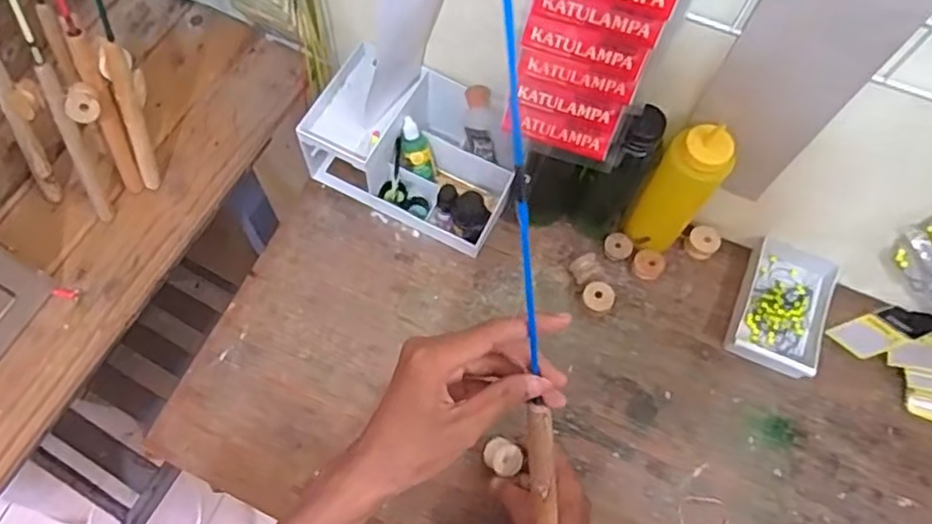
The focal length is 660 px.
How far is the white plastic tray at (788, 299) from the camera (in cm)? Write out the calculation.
Edges: (801, 251), (767, 368)
Actual size: about 13.4 cm
Apparent size = sqrt((801 - 767)^2 + (368 - 251)^2) = 122 px
Depth = focal length * actual size / apparent size = 660 * 13.4 / 122 = 72.5 cm
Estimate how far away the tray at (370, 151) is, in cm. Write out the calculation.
Edges: (314, 101), (507, 200)
Actual size: about 25.3 cm
Apparent size = sqrt((507 - 314)^2 + (200 - 101)^2) = 217 px
Depth = focal length * actual size / apparent size = 660 * 25.3 / 217 = 76.9 cm
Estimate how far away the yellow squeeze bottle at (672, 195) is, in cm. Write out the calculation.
Edges: (726, 128), (635, 246)
Actual size: about 15.6 cm
Apparent size = sqrt((726 - 635)^2 + (246 - 128)^2) = 149 px
Depth = focal length * actual size / apparent size = 660 * 15.6 / 149 = 69.1 cm
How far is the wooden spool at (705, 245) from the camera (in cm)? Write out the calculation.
Edges: (683, 242), (721, 242)
Actual size: about 4.4 cm
Apparent size = 721 - 683 = 38 px
Depth = focal length * actual size / apparent size = 660 * 4.4 / 38 = 76.4 cm
